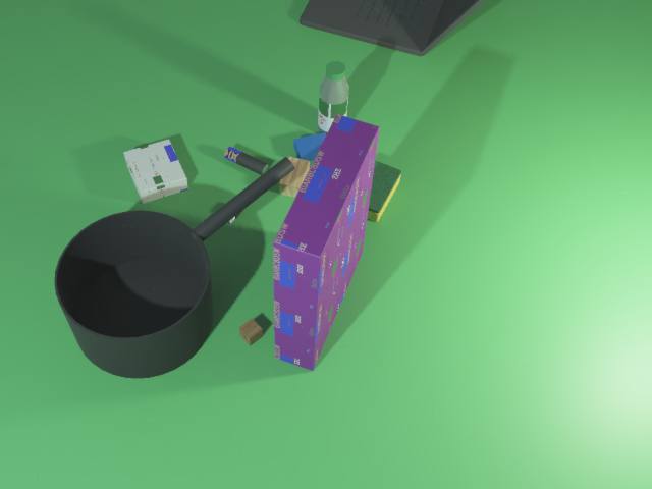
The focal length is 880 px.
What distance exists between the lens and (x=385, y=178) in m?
1.361

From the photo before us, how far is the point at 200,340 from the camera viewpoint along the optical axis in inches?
47.11

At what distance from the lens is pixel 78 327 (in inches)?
43.34

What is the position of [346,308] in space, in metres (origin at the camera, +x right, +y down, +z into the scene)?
(0.030, 0.091, 1.261)

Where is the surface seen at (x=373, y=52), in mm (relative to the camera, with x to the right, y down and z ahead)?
(84, -341, 1560)

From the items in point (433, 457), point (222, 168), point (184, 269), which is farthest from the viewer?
point (222, 168)

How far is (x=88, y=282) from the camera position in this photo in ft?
4.104

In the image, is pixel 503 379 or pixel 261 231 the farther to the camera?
pixel 261 231

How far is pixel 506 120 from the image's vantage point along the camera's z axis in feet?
4.857

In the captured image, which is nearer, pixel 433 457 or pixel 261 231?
pixel 433 457

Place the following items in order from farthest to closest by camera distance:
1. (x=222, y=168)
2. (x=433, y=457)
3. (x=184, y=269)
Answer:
(x=222, y=168) > (x=184, y=269) > (x=433, y=457)

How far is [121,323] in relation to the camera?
48.29 inches

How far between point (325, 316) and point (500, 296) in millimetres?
289

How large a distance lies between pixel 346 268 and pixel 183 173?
1.051ft

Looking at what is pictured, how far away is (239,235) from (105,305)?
0.223 m

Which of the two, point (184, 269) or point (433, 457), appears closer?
point (433, 457)

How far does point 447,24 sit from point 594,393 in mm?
669

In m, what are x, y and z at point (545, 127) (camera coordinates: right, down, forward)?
(0.368, -0.196, 1.475)

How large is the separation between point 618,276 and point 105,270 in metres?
0.757

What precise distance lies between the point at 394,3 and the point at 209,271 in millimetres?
724

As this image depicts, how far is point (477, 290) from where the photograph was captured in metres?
1.287

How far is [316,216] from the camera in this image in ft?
3.284

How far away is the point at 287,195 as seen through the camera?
137.0 cm
